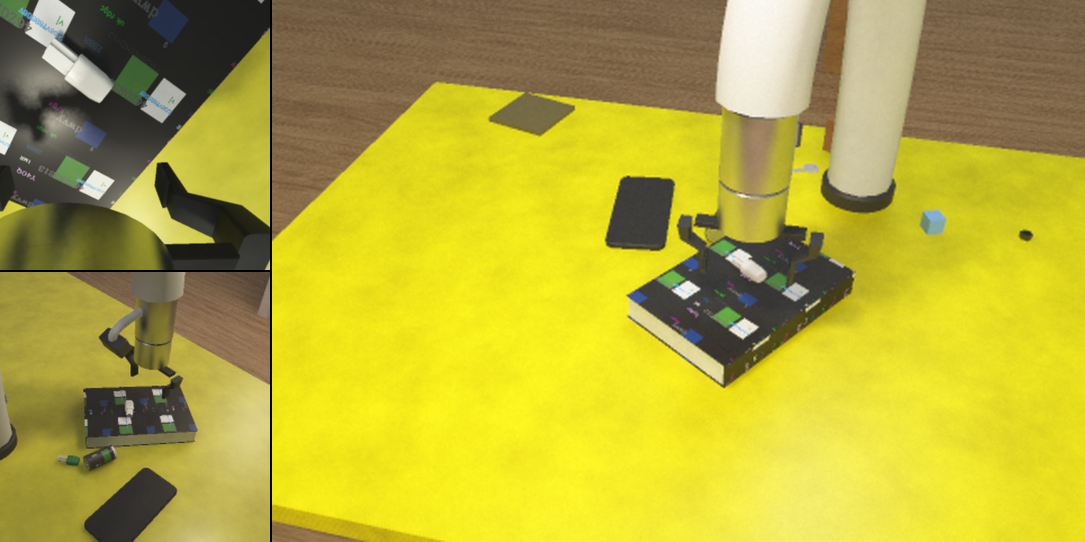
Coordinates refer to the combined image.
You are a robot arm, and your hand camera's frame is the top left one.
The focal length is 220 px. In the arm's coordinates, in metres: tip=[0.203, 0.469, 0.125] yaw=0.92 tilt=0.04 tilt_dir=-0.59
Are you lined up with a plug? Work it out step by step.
Plug: pixel (78, 71)
Going straight down, the gripper lands at: (87, 144)
Gap right in the picture ~ -0.001 m
Gap up in the picture ~ 0.049 m
Picture right, in the arm's axes = (cos(yaw), sin(yaw)) = (cos(0.92), sin(0.92)) = (0.606, 0.796)
Picture up, in the arm's axes = (-sin(yaw), cos(yaw)) = (-0.796, 0.606)
Move = gap right * picture right + gap up * picture up = -0.001 * (0.606, 0.796) + 0.049 * (-0.796, 0.606) = (-0.040, 0.029) m
New position = tip + move = (0.203, 0.469) + (-0.040, 0.029) = (0.163, 0.498) m
Distance to move = sqrt((-0.040)**2 + 0.029**2) = 0.049 m
Lined up (within 0.02 m)? 0.049 >= 0.02, so no
